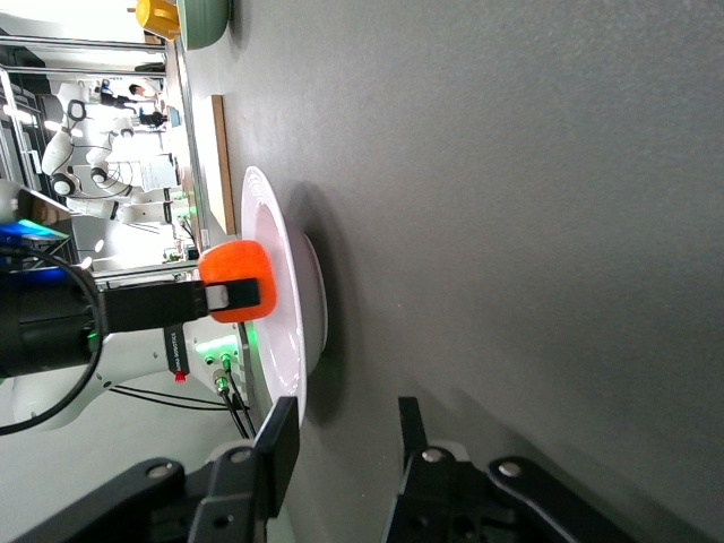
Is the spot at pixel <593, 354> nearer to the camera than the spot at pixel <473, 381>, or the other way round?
The spot at pixel <593, 354>.
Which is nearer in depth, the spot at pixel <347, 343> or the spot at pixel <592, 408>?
The spot at pixel <592, 408>.
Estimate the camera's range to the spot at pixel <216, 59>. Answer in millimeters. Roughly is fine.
707 millimeters.
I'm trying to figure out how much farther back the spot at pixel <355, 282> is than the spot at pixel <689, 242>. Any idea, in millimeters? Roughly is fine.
177 millimeters.
